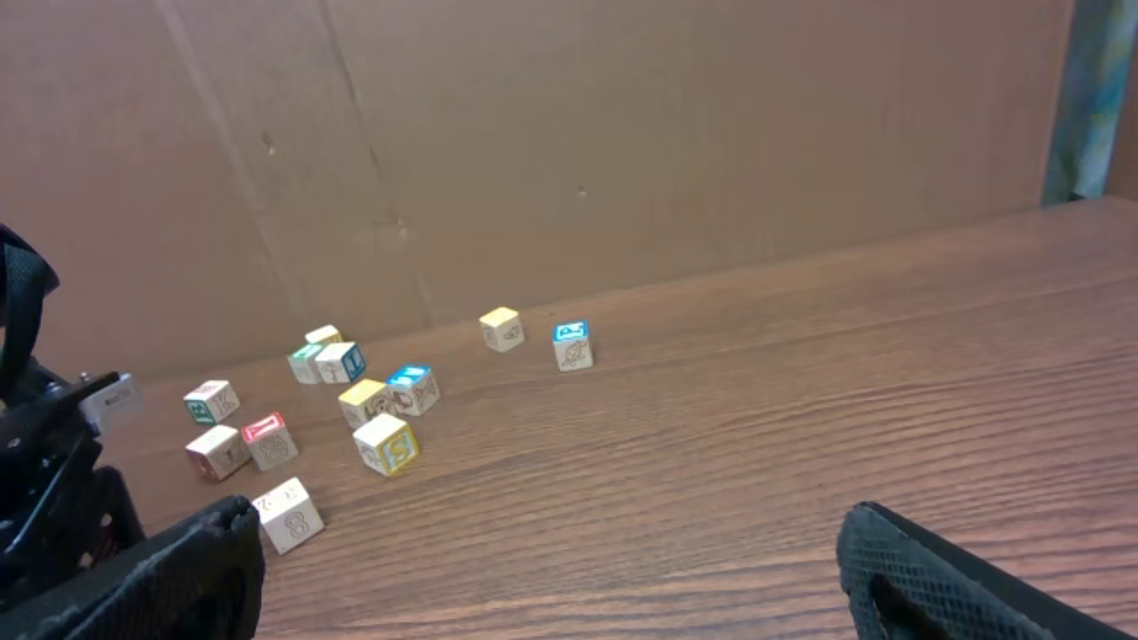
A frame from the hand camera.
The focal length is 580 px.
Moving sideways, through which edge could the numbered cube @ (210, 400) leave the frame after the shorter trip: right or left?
Left
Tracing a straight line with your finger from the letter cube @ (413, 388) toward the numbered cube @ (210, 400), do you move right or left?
Left
